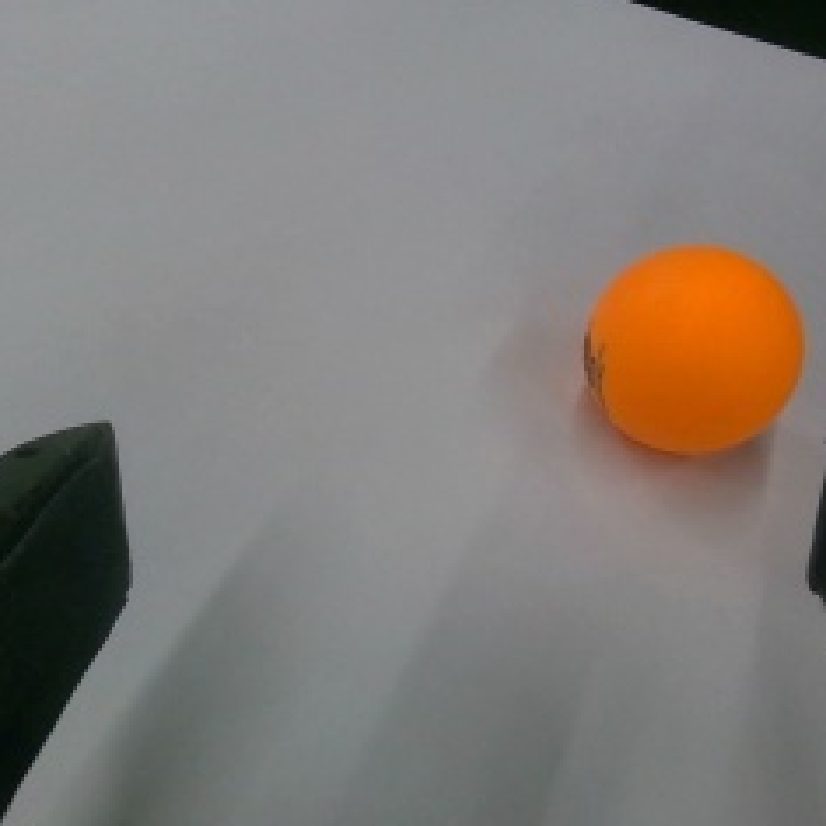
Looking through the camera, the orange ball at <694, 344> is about 13.2cm away.
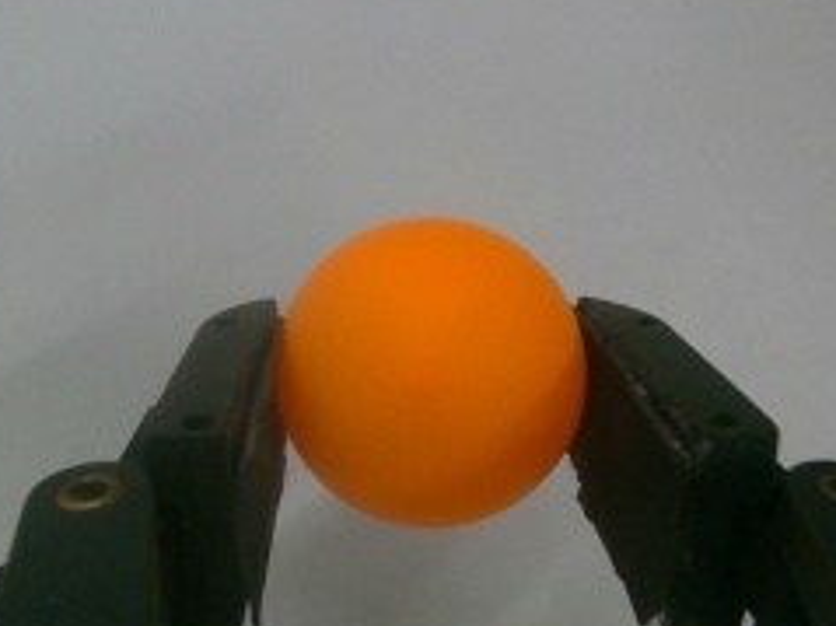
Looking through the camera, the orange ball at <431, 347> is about 7.3cm away.
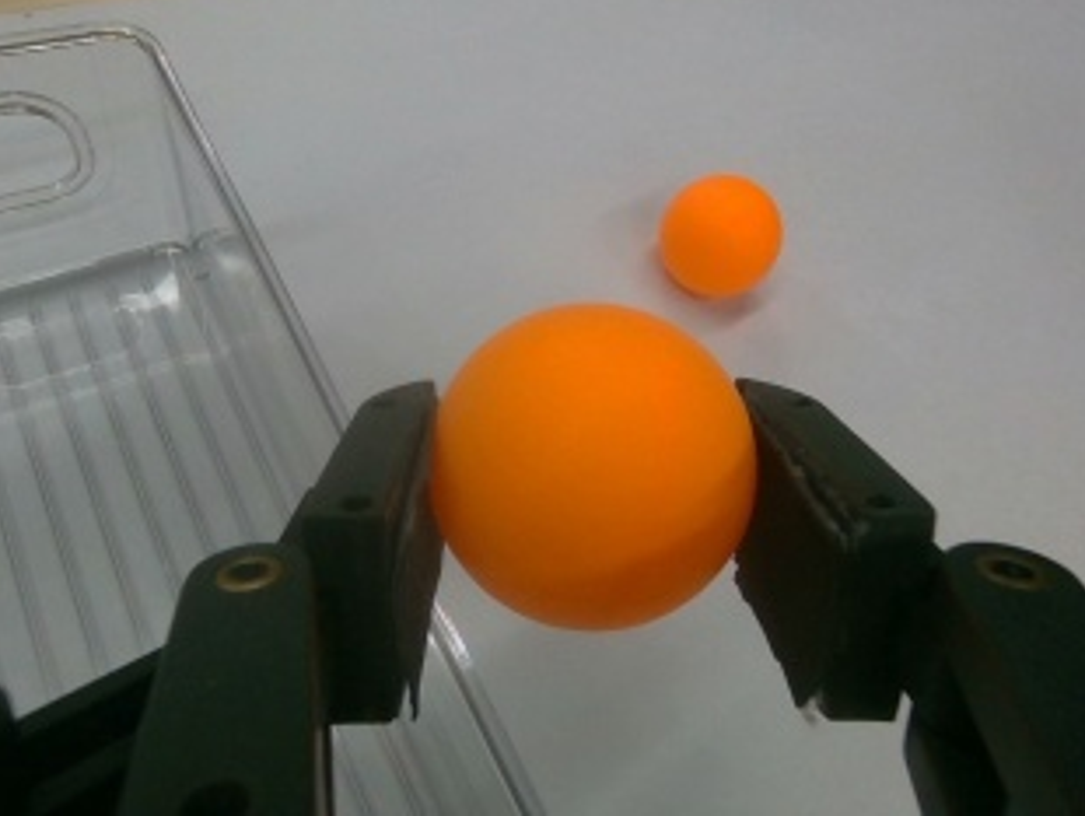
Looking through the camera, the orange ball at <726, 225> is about 23.9cm away.
